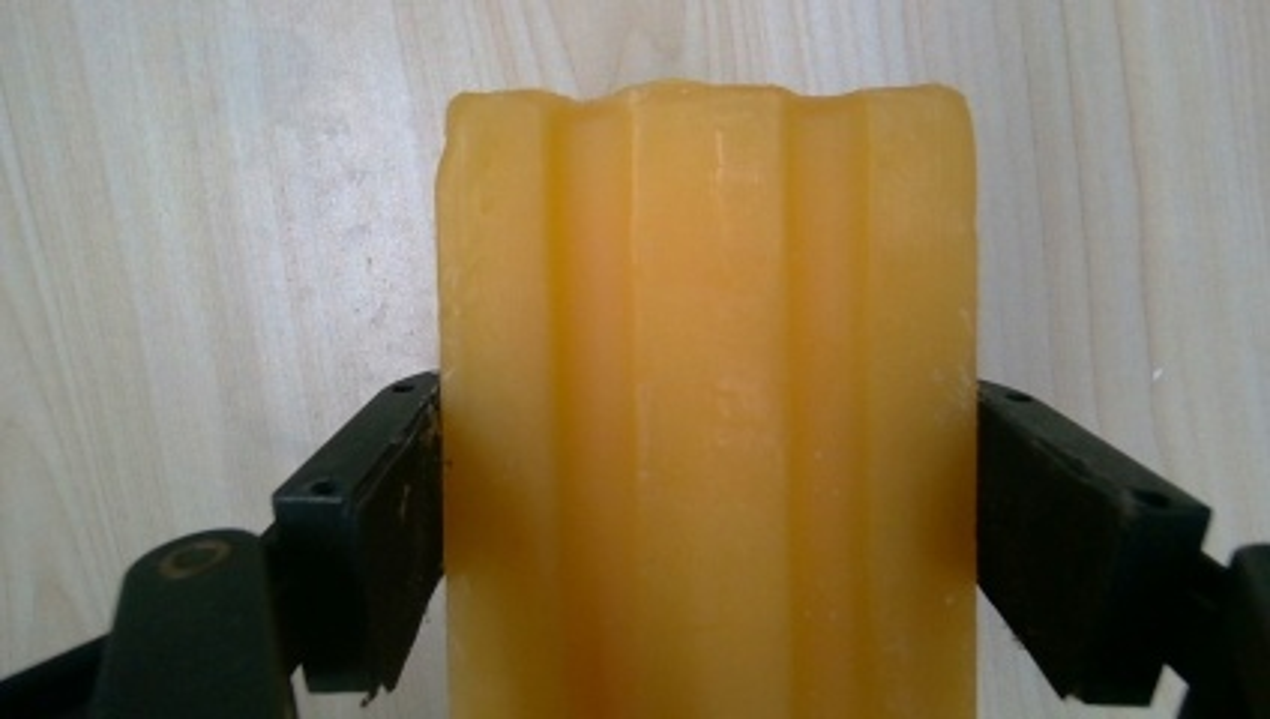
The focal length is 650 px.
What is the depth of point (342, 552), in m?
0.065
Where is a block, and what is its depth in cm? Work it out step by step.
Location: (708, 405)
Edges: (444, 399), (974, 399)
Size in the image = 974 − 444 = 530 px
True size ≈ 6.3 cm
Distance from the camera = focal length × true size ÷ size in the image = 650 × 6.3 ÷ 530 = 7.7 cm
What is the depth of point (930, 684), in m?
0.077
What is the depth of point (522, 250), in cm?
7.5
